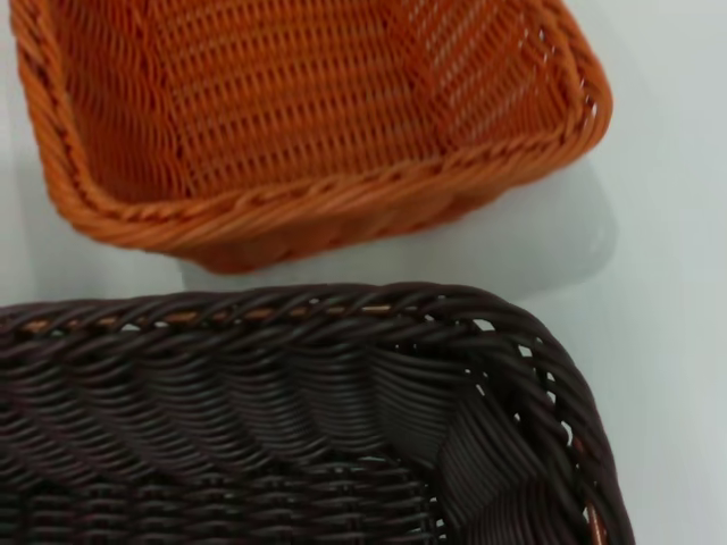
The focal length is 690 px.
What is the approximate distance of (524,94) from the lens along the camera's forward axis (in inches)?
10.92

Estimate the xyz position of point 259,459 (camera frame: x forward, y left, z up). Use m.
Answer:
(0.259, 0.042, -0.070)

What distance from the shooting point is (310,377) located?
23.0cm

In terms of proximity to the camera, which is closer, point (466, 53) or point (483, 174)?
point (483, 174)

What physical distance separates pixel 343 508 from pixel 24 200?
0.651 feet

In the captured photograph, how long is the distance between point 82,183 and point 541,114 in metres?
0.166

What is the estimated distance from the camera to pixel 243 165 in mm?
318

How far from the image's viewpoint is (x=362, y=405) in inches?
9.57

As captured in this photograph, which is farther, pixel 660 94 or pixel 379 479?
pixel 660 94

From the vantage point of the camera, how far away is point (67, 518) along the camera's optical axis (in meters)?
0.256

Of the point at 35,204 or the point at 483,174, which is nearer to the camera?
the point at 483,174

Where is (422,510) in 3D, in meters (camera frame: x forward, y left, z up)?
(0.261, -0.019, -0.089)

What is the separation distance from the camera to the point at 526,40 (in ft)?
0.905

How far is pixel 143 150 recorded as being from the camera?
299 millimetres

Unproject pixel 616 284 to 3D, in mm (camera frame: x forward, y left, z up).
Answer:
(314, -111, -5)

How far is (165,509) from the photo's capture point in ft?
0.848

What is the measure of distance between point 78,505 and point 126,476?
0.77 inches

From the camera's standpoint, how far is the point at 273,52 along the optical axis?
1.129 feet

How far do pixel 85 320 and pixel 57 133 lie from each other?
0.068 meters

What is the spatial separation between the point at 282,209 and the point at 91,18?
0.155 meters

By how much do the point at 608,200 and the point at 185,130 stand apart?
20.5 centimetres
